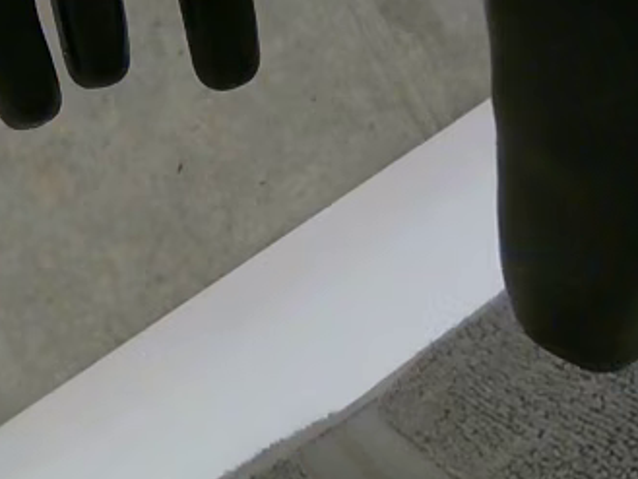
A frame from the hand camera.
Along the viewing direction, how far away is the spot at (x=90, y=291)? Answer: 63.1 centimeters from the camera.
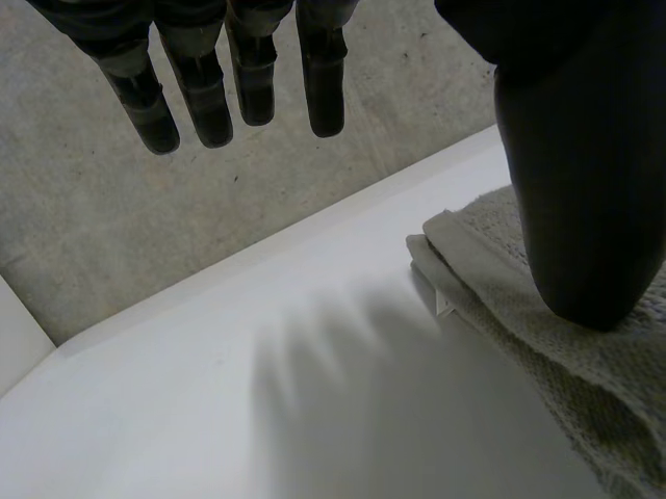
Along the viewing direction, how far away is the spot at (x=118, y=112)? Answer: 56.1 centimeters from the camera.
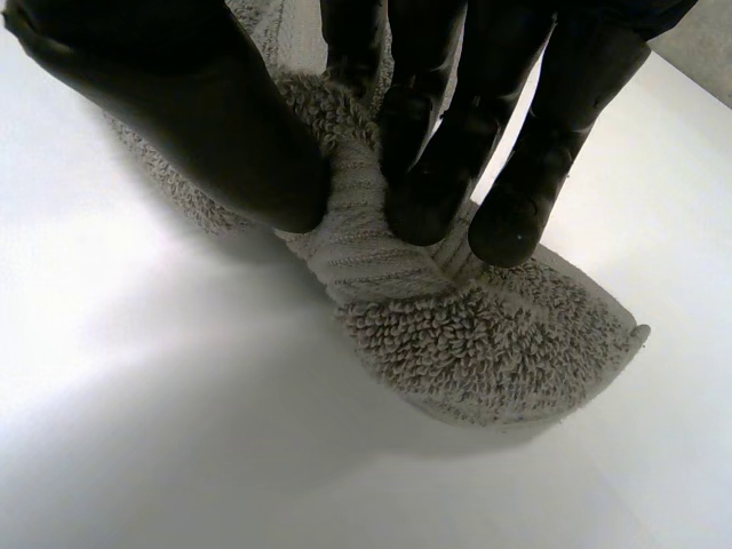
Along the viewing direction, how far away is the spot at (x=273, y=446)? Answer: 15.7 centimeters from the camera.
